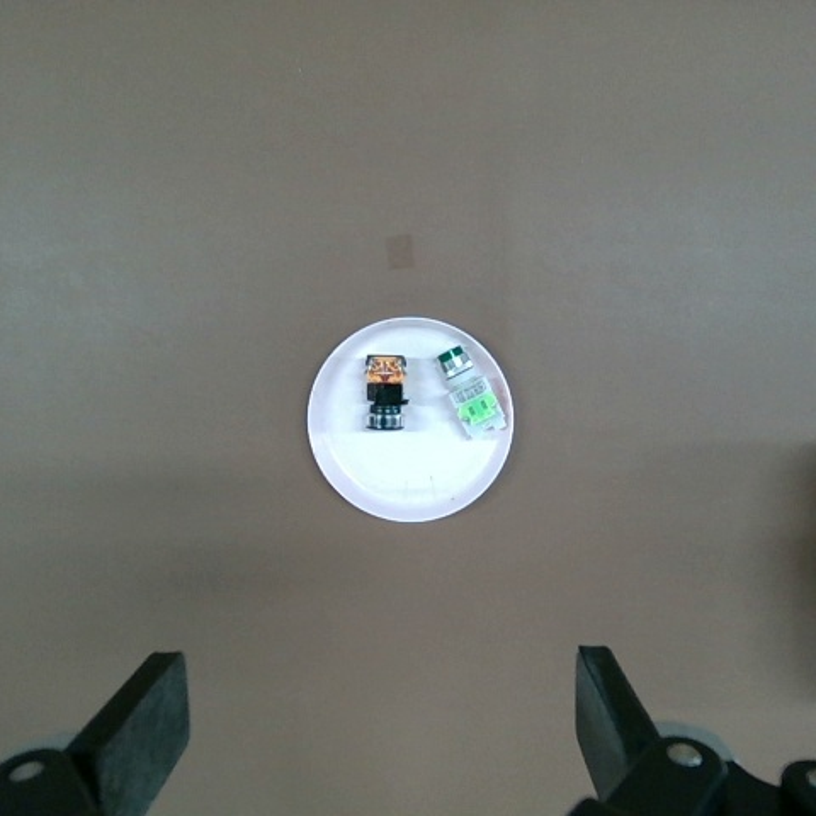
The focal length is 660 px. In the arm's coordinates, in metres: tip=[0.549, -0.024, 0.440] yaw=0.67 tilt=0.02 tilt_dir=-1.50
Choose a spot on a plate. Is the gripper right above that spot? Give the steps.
Plate: pixel (424, 471)
Where the gripper would land: (421, 434)
Offset right in the image ~ 0.002 m
Offset up in the image ~ -0.035 m
Image right, in the arm's axes = (cos(yaw), sin(yaw)) = (cos(0.67), sin(0.67)) = (0.784, 0.621)
Image up, in the arm's axes = (-sin(yaw), cos(yaw)) = (-0.621, 0.784)
Move = offset right * image right + offset up * image up = 0.002 * (0.784, 0.621) + (-0.035) * (-0.621, 0.784) = (0.023, -0.026) m
New position = tip + move = (0.549, -0.024) + (0.023, -0.026) = (0.572, -0.050) m
Length of the move = sqrt(0.023**2 + (-0.026)**2) = 0.035 m
Lined up (within 0.02 m)? 0.035 >= 0.02, so no
